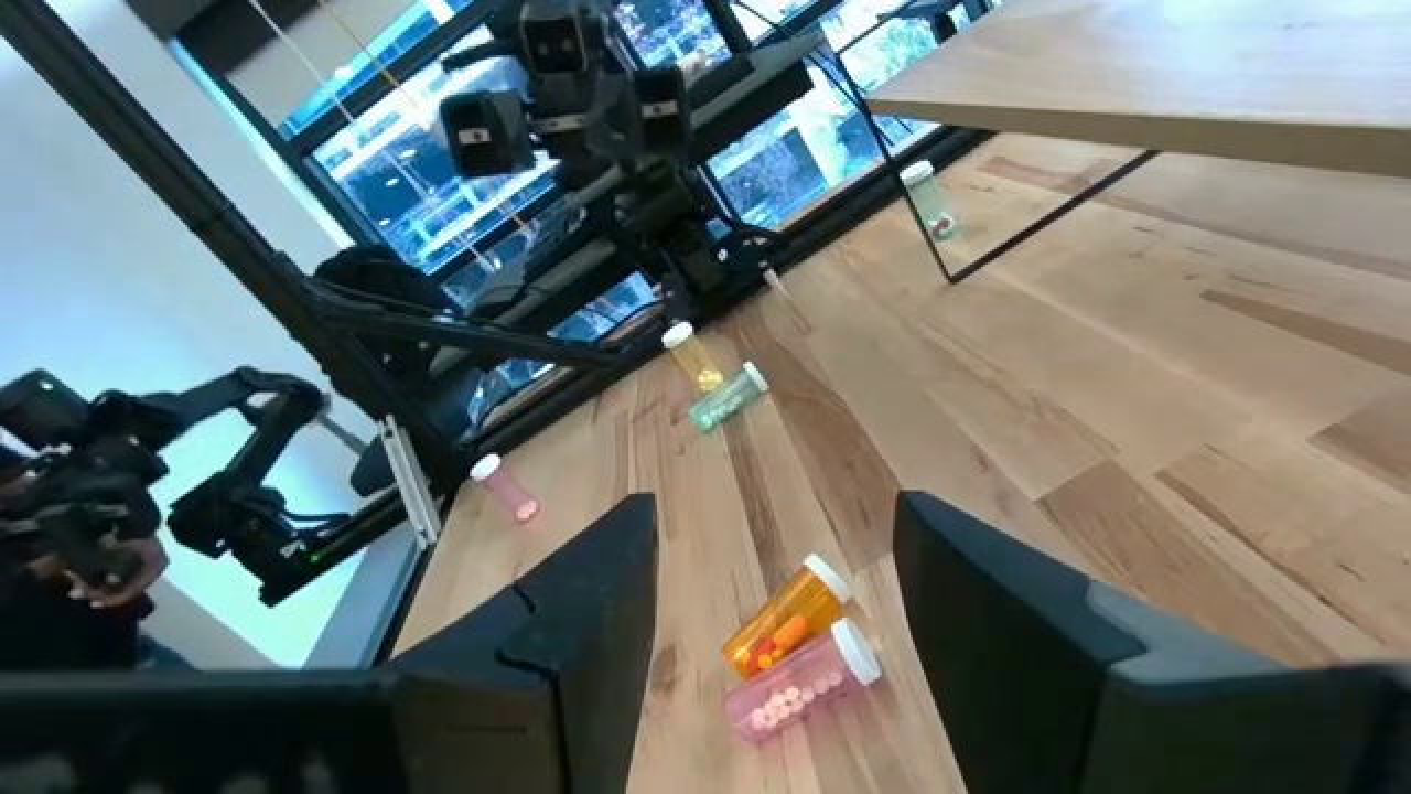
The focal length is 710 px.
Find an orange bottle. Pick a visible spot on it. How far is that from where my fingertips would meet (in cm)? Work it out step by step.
Where the fingertips would meet: pixel (789, 518), depth ≈ 10.9 cm
Orange bottle: pixel (801, 609), depth ≈ 32.7 cm
Forward = object depth - fingertip depth = 32.7 - 10.9 = 21.8 cm
Right of the fingertips ≈ 2.7 cm
Down from the fingertips ≈ 7.9 cm
Straight-line distance = √(forward² + right² + down²) = √(21.8² + 2.7² + 7.9²) = 23.3 cm
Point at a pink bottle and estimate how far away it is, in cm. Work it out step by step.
Location: (830, 669)
Edge pixels: (736, 730), (866, 644)
Apparent size = √((866 - 736)² + (730 - 644)²) = 156 px
Physical size ≈ 6.8 cm
Depth = focal length × physical size / apparent size = 710 × 6.8 / 156 = 30.9 cm
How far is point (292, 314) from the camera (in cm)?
69.8
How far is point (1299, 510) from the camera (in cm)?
24.7
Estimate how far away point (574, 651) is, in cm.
6.2
